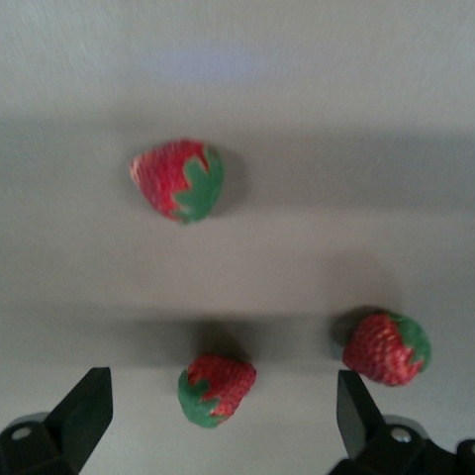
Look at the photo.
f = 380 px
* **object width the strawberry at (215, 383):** 3 centimeters.
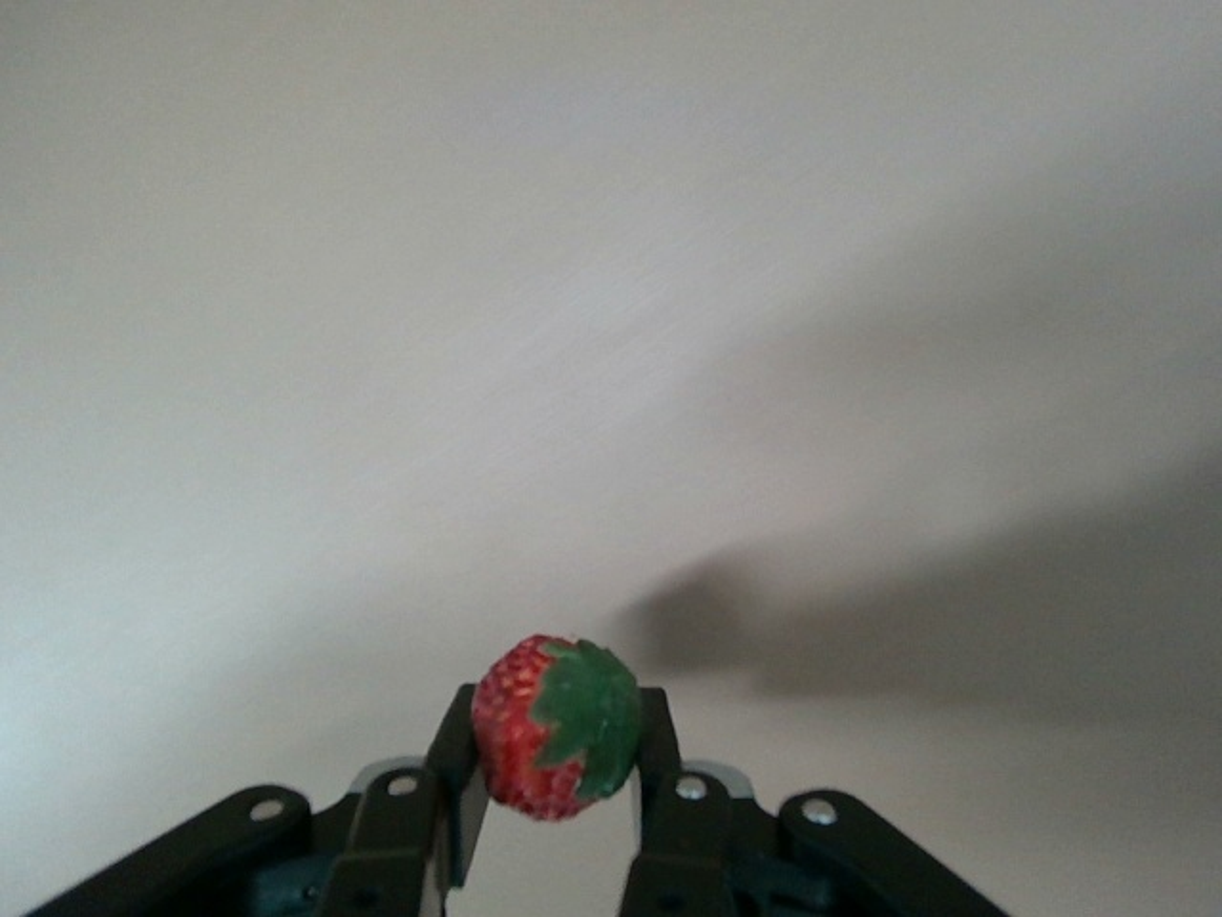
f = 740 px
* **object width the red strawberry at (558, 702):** 3 centimeters.
